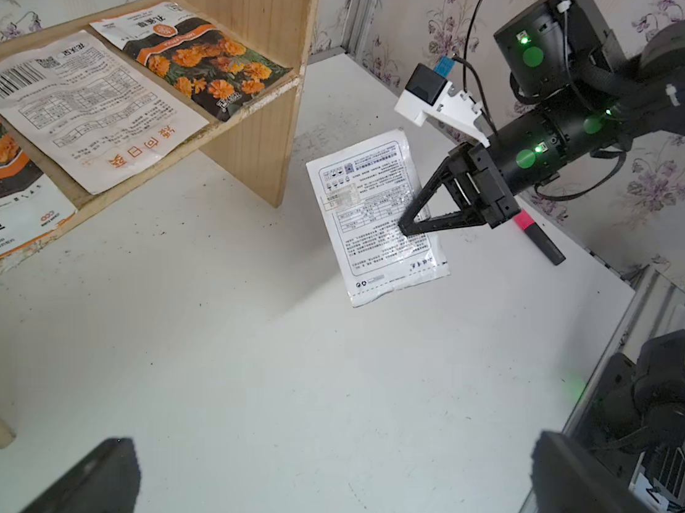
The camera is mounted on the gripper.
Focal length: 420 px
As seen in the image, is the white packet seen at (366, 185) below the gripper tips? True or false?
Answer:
False.
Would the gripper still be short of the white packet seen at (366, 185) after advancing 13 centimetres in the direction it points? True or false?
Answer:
true
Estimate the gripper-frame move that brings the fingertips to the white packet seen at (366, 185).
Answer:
Move 3.0 centimetres to the right, 6.9 centimetres down and 31.9 centimetres forward.
